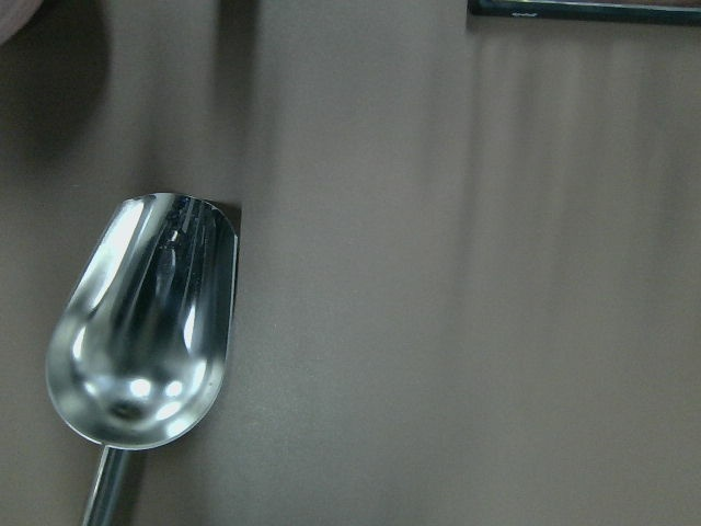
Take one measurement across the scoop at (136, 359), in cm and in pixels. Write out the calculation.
Actual size ~ 9.9 cm
Edges: (58, 322), (214, 397)
Size in pixels = sqrt((214 - 58)**2 + (397 - 322)**2) = 173 px
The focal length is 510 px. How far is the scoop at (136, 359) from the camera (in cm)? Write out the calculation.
Depth = focal length * actual size / size in pixels = 510 * 9.9 / 173 = 29.2 cm
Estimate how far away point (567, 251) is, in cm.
36.0
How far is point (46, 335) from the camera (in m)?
0.32
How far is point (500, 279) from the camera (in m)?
0.36
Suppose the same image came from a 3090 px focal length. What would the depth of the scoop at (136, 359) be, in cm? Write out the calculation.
Depth = focal length * actual size / size in pixels = 3090 * 9.9 / 173 = 176.8 cm
